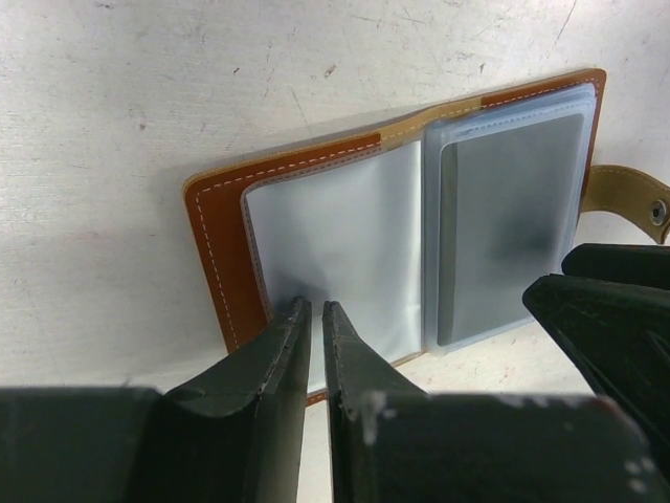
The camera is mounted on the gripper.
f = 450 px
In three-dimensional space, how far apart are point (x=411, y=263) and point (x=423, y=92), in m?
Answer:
0.059 metres or so.
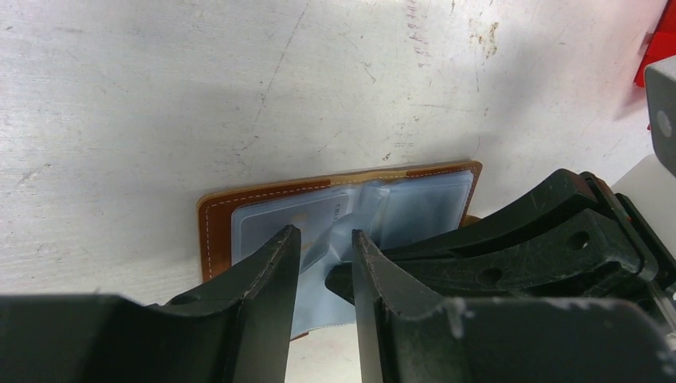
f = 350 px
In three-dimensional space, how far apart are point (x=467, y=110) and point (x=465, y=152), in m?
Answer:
0.026 metres or so.
